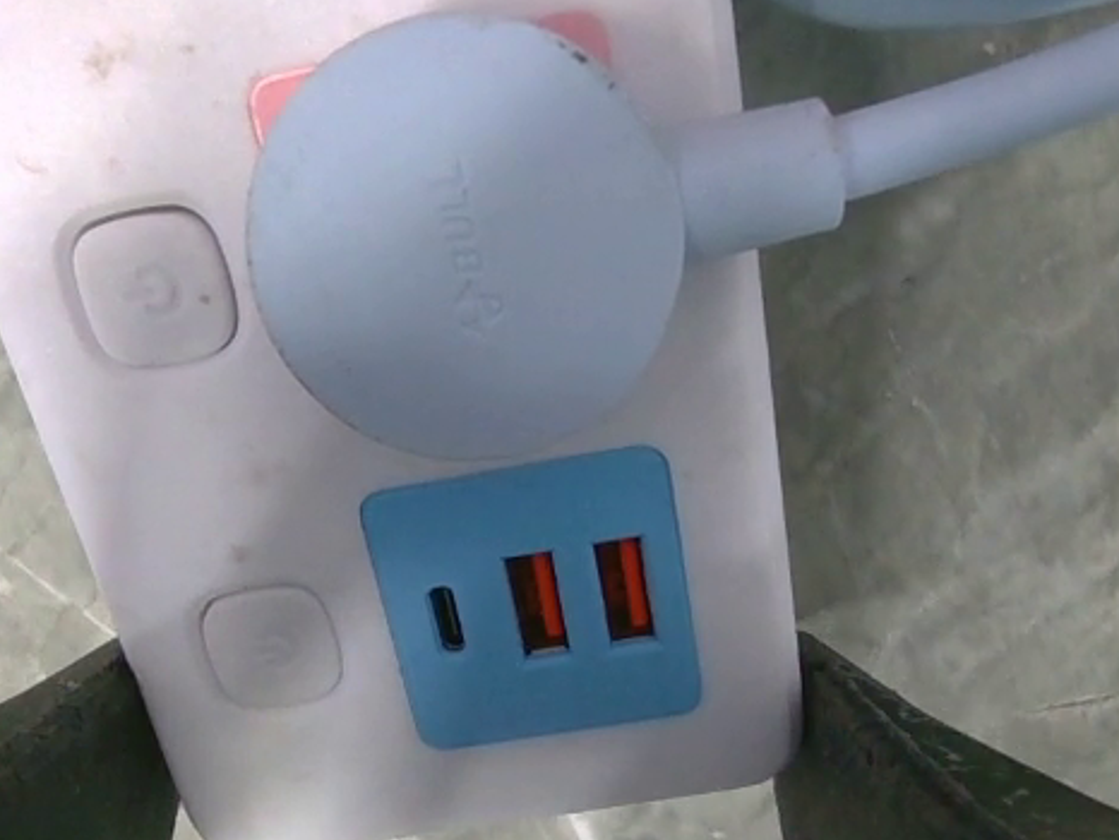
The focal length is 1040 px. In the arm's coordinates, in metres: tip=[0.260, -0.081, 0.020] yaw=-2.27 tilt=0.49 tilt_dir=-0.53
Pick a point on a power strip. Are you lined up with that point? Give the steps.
Power strip: pixel (455, 639)
Where the gripper would land: (490, 646)
Gap right in the picture ≈ 0.001 m
Gap up in the picture ≈ 0.019 m
Picture right, in the arm's axes = (cos(yaw), sin(yaw)) = (cos(-2.27), sin(-2.27)) = (-0.644, -0.765)
Picture up, in the arm's axes = (-sin(yaw), cos(yaw)) = (0.765, -0.644)
Move = gap right × picture right + gap up × picture up = 0.001 × (-0.644, -0.765) + 0.019 × (0.765, -0.644) = (0.014, -0.013) m
New position = tip + move = (0.260, -0.081) + (0.014, -0.013) = (0.274, -0.094) m
Length of the move = √(0.014² + (-0.013)²) = 0.019 m
Lined up (within 0.02 m)? 0.019 < 0.02, so yes
